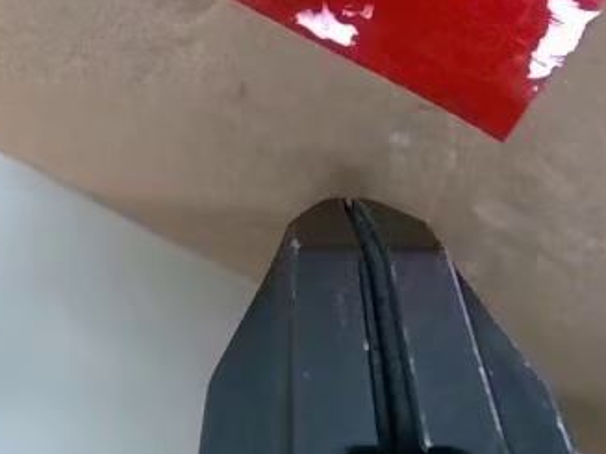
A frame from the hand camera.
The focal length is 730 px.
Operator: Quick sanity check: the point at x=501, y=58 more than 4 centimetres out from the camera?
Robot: Yes.
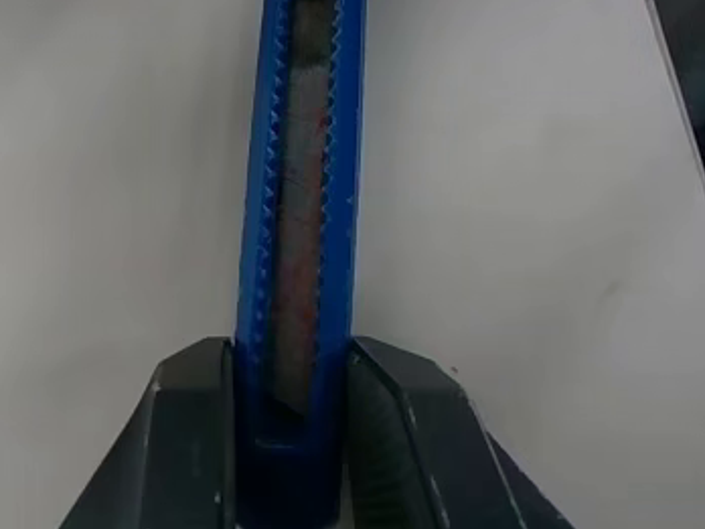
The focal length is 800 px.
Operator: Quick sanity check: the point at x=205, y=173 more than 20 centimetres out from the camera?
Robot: No.
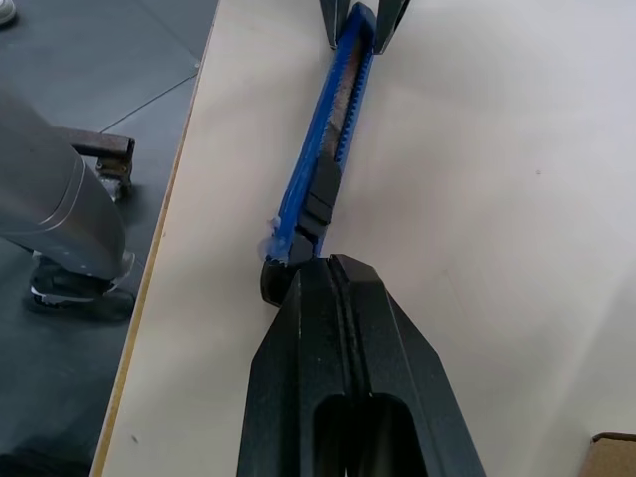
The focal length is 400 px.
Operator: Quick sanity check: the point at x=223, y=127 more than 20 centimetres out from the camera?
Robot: No.
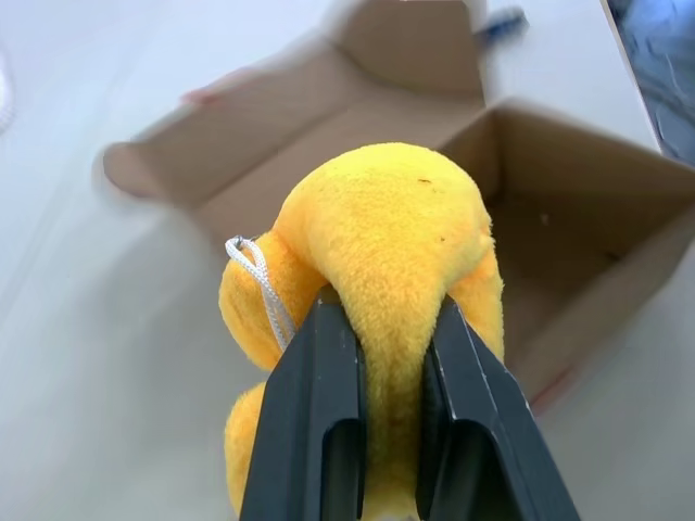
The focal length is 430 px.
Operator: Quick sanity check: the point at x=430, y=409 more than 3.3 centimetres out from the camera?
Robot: Yes.
